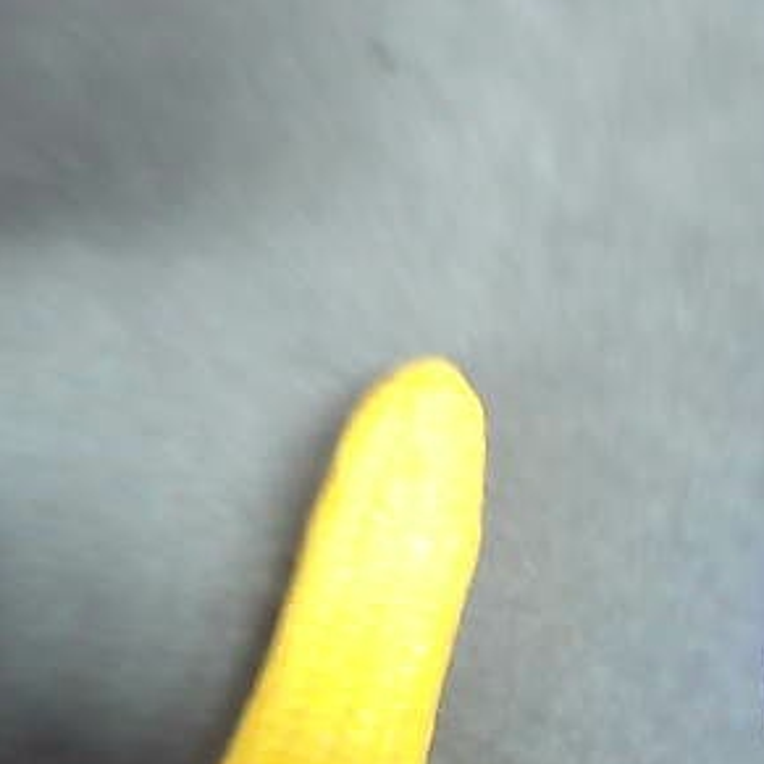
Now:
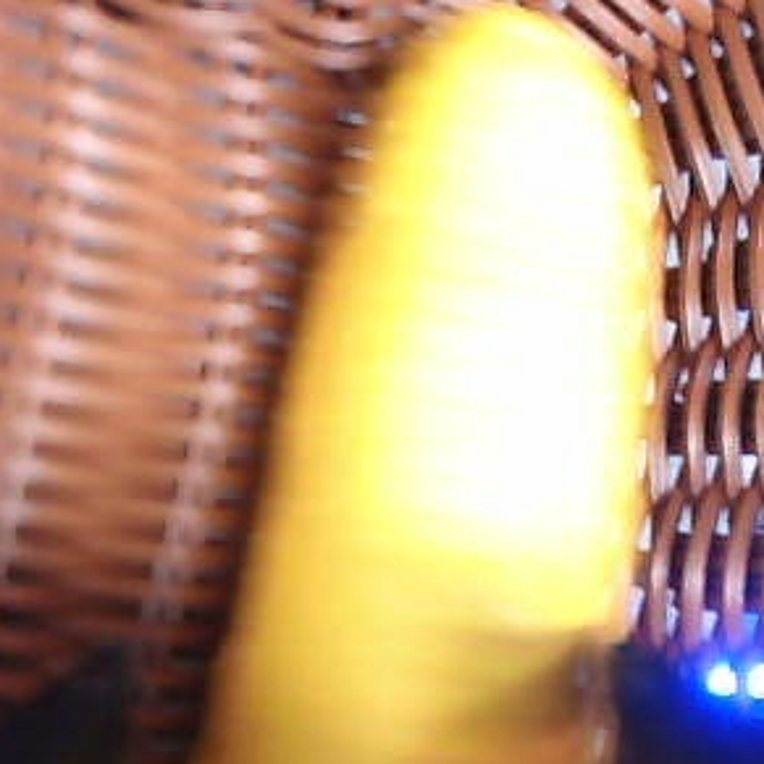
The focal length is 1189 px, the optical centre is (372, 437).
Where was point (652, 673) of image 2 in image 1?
on the gripper
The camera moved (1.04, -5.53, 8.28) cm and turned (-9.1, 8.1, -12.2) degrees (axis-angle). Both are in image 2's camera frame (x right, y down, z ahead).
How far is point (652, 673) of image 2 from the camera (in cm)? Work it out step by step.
Same point in image 1: it moves with the camera, so can't triangulate
Depth ≈ 12.3 cm
